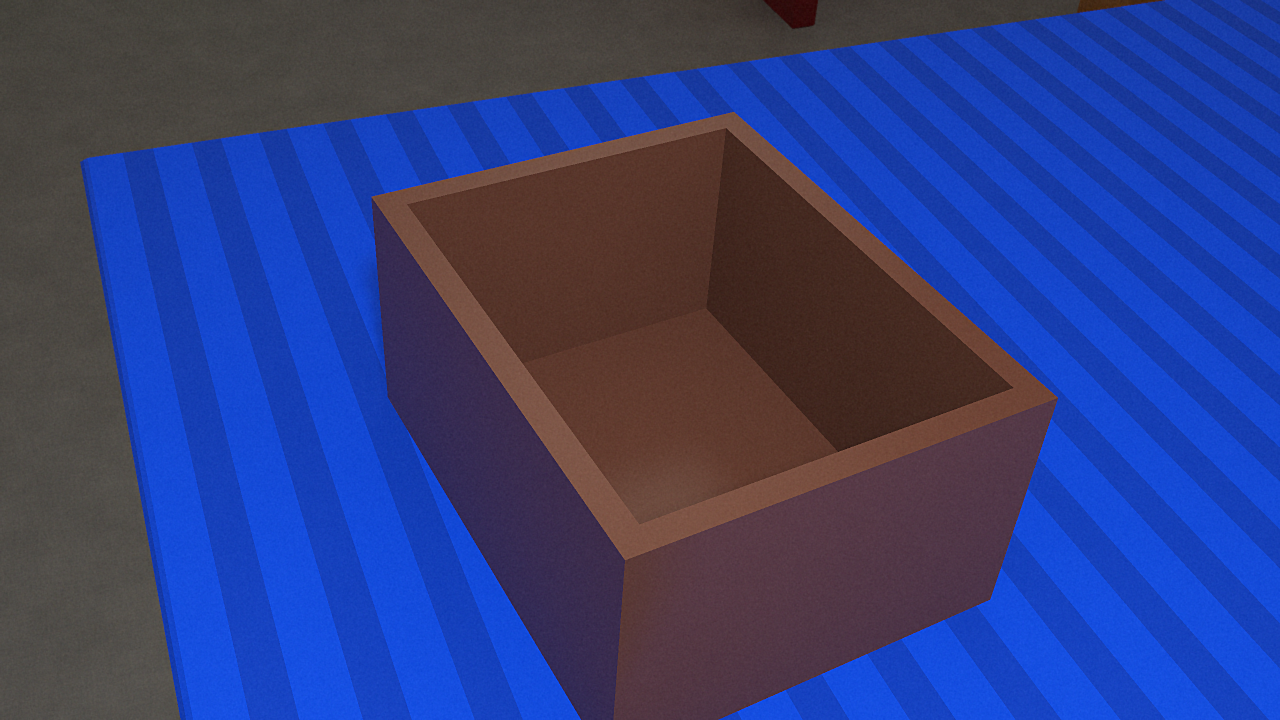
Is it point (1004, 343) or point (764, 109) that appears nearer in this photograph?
point (1004, 343)

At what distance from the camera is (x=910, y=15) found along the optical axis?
231.8cm

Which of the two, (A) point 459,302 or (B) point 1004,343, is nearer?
(A) point 459,302

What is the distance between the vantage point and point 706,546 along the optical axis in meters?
0.196

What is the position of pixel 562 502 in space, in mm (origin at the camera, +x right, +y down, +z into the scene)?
(-12, 21, 205)

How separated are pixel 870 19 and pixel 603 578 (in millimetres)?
2220

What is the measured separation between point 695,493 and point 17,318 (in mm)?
1499

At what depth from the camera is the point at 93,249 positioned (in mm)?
1683

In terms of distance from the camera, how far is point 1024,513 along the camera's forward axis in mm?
269

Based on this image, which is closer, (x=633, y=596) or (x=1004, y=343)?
(x=633, y=596)

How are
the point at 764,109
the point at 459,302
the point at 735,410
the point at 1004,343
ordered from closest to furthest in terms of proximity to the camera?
the point at 459,302, the point at 735,410, the point at 1004,343, the point at 764,109

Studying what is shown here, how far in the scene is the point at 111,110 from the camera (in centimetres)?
193.6

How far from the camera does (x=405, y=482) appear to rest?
26.6 cm

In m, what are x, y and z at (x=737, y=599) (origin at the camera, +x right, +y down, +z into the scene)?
(0.015, 0.037, 0.209)

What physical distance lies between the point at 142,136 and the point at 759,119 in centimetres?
168.7

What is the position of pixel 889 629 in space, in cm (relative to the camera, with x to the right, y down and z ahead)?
(4.4, 4.7, 23.9)

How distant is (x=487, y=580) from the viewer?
249mm

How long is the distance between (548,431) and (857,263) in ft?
0.246

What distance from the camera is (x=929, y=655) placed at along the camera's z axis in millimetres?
241

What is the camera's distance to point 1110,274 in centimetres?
33.4

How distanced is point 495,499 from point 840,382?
74 mm

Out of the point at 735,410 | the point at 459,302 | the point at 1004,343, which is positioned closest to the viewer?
the point at 459,302
